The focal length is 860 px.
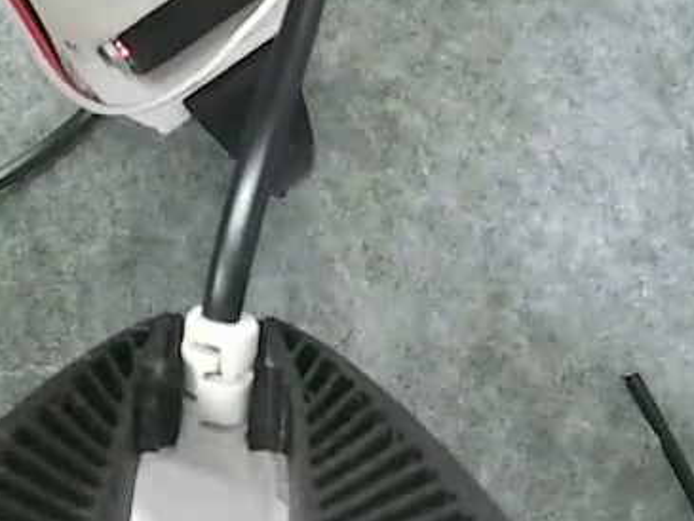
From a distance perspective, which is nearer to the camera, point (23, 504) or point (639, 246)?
point (23, 504)

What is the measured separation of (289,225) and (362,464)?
0.15 m

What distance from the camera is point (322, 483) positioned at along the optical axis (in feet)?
0.33

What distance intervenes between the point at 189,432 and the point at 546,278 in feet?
0.48

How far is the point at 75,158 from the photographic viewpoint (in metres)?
0.24

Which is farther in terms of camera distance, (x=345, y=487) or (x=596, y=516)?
(x=596, y=516)

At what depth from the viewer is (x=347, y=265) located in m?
0.25

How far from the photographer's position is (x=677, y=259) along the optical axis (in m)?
0.26

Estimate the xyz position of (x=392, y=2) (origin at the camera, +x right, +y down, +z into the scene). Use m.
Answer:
(0.015, -0.082, 0.273)

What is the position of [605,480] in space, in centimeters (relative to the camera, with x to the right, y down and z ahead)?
(6.9, 5.9, 24.9)

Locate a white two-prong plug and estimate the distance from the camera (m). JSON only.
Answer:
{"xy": [206, 512], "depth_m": 0.143}

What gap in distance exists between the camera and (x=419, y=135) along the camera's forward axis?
264 millimetres

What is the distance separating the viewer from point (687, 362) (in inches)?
10.14

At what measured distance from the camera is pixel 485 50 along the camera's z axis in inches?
10.77

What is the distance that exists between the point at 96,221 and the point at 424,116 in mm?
104

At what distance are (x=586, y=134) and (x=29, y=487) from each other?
0.21 meters

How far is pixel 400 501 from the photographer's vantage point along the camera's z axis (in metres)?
0.10
